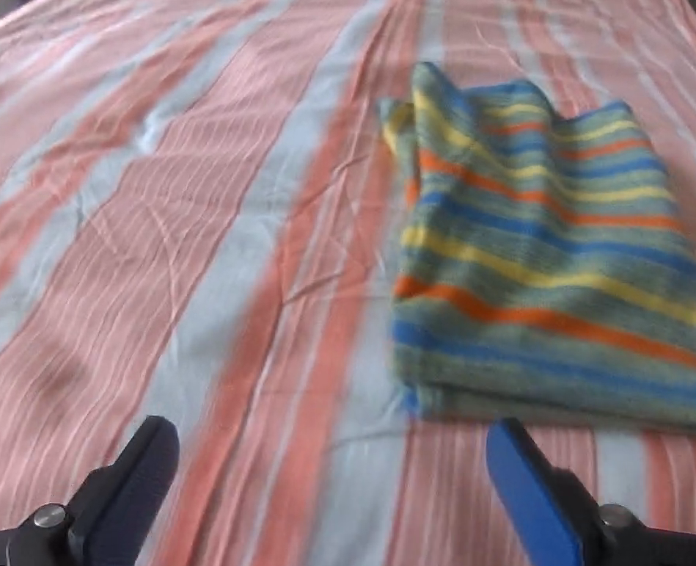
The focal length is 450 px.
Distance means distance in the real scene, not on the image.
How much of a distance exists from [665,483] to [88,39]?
616mm

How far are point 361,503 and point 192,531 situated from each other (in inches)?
2.31

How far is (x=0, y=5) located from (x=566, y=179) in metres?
2.23

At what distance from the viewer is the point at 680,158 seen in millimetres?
321

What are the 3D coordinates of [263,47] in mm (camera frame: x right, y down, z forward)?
(-73, -210, 357)

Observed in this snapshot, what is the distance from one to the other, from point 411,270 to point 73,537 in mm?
155

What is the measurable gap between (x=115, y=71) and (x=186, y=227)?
0.23m

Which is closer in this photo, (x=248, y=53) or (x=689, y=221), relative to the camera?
(x=689, y=221)

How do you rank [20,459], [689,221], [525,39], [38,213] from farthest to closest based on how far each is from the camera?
1. [525,39]
2. [689,221]
3. [38,213]
4. [20,459]

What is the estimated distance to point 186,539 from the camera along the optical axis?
0.13 metres

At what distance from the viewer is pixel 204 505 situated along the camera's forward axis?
0.441 feet

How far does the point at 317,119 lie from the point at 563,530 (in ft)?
0.89

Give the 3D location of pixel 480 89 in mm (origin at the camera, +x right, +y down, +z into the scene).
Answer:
(103, -151, 317)

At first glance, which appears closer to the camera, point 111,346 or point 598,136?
point 111,346

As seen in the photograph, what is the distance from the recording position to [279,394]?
0.537 ft

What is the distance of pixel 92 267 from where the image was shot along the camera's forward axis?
19.5 centimetres

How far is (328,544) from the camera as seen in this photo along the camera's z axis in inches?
5.13

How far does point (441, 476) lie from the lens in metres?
0.15

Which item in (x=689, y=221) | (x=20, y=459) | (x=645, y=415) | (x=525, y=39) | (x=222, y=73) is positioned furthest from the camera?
(x=525, y=39)

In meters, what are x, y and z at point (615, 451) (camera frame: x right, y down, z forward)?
(0.113, 0.069, 0.155)

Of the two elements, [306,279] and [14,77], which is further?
[14,77]

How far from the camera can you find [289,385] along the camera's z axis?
0.17 m

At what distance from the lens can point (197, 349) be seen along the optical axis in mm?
173
